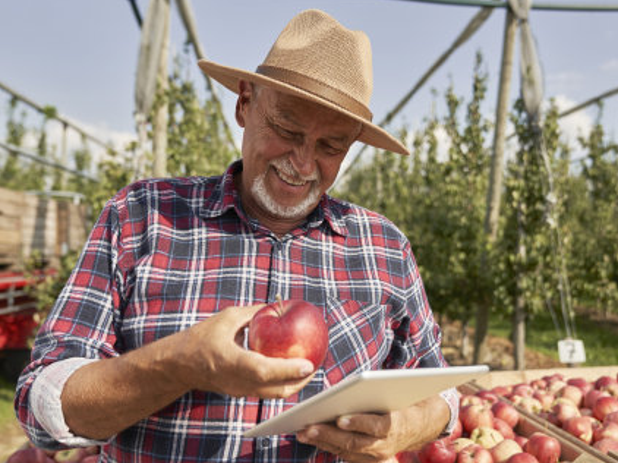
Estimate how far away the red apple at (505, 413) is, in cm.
293.4
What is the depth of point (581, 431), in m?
2.812
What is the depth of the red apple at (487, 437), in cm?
266.4
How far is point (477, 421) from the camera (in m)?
2.809
